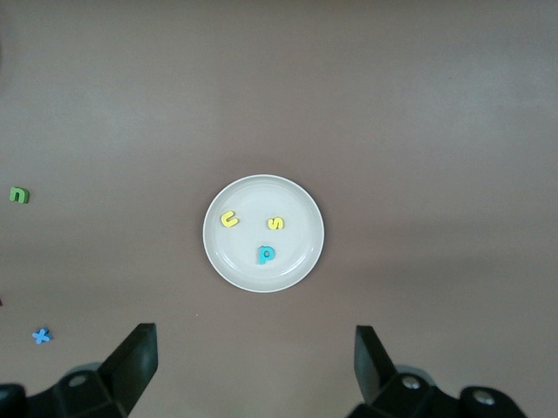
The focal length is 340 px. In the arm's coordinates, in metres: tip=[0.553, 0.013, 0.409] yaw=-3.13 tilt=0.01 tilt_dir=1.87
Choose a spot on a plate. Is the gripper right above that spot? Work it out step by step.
Plate: at (262, 222)
Where the gripper would land: (271, 215)
Offset right in the image ≈ -0.014 m
Offset up in the image ≈ -0.013 m
Image right, in the arm's axes = (cos(yaw), sin(yaw)) = (cos(-3.13), sin(-3.13)) = (-1.000, -0.012)
Image up, in the arm's axes = (-sin(yaw), cos(yaw)) = (0.012, -1.000)
Move = offset right · image right + offset up · image up = -0.014 · (-1.000, -0.012) + (-0.013) · (0.012, -1.000) = (0.014, 0.013) m
Goal = tip + move = (0.553, 0.013) + (0.014, 0.013) = (0.567, 0.026) m
Distance to move = √(0.014² + 0.013²) = 0.019 m
Lined up (within 0.02 m)? 0.019 < 0.02, so yes
